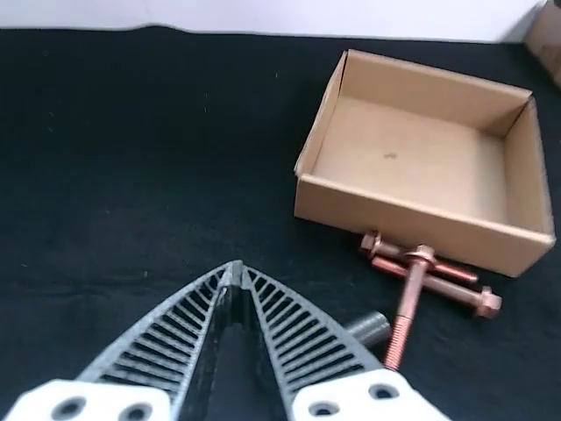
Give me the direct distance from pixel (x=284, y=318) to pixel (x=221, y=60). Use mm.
The real-world distance between pixel (x=284, y=318) and pixel (x=221, y=60) is approximately 338 millimetres.

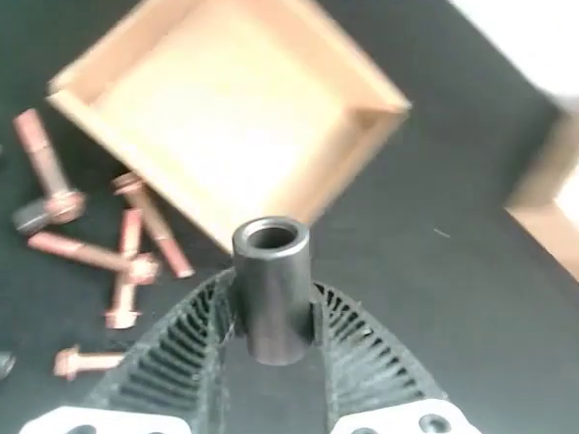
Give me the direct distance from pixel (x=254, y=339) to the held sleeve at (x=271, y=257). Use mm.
The real-world distance between pixel (x=254, y=339) and the held sleeve at (x=271, y=257) is approximately 29 millimetres.

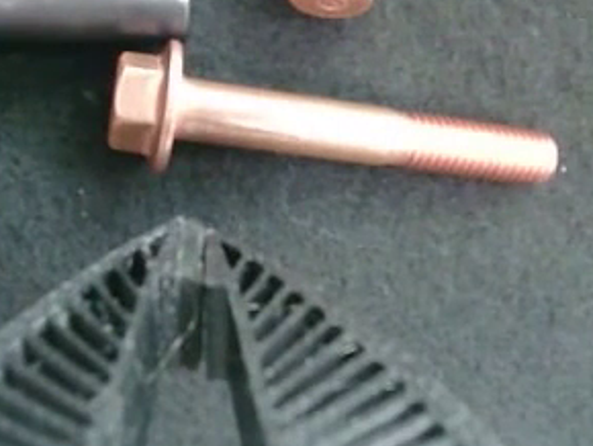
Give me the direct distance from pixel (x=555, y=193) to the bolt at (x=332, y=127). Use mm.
The real-world distance between pixel (x=555, y=193) and the bolt at (x=332, y=127) is approximately 45 millimetres.

